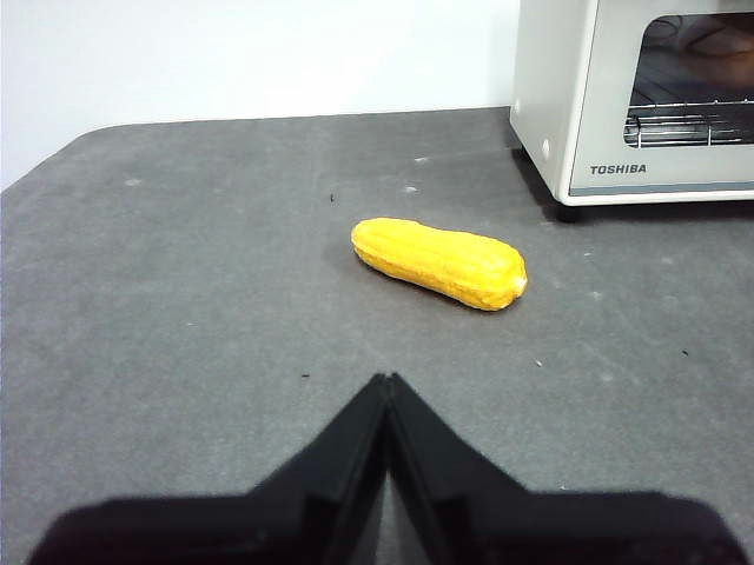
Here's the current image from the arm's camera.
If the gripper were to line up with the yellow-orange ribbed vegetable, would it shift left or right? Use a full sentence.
Relative to the gripper, the yellow-orange ribbed vegetable is on the right.
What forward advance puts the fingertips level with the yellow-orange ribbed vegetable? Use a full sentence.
To be level with the yellow-orange ribbed vegetable, the gripper must still advance 204 mm.
